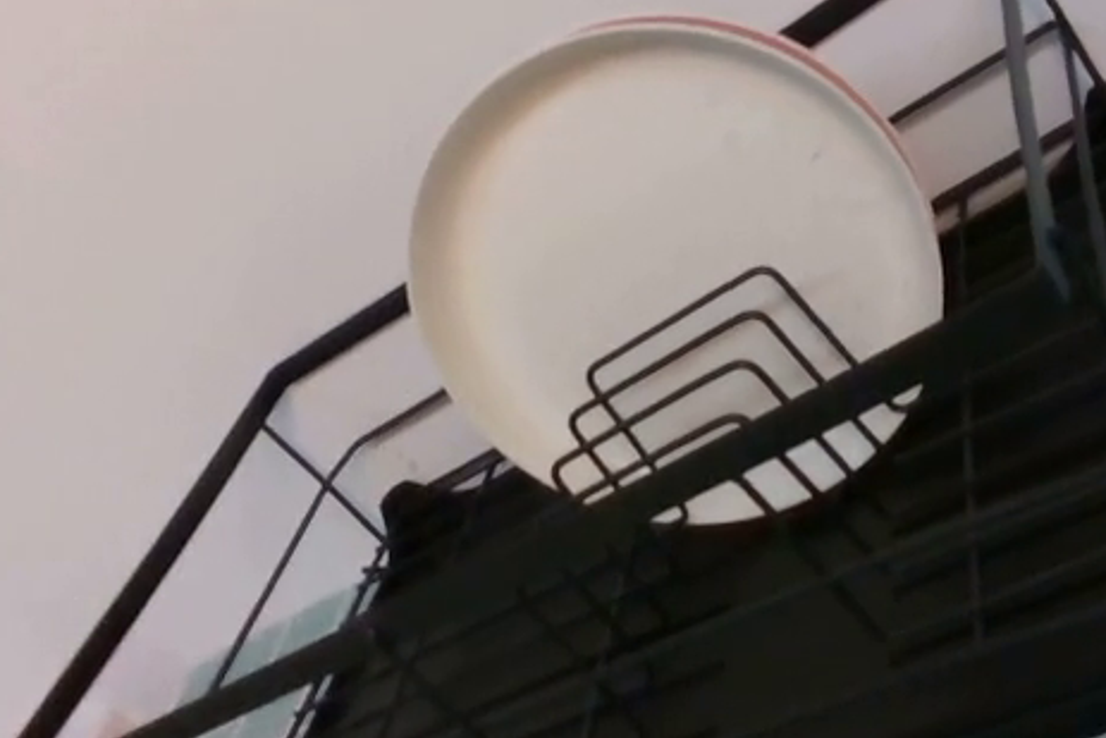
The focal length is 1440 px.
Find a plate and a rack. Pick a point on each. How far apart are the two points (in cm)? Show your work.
Plate: at (653, 161), depth: about 50.9 cm
Rack: at (569, 681), depth: about 50.8 cm
Gap across the image: about 18.6 cm
Depth gap = 50.9 - 50.8 = 0.1 cm
Distance = sqrt(gap across the image^2 + depth gap^2) = sqrt(18.6^2 + 0.1^2) = 18.6 cm
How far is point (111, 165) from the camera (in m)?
0.656
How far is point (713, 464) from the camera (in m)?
0.344
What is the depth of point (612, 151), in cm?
51.2
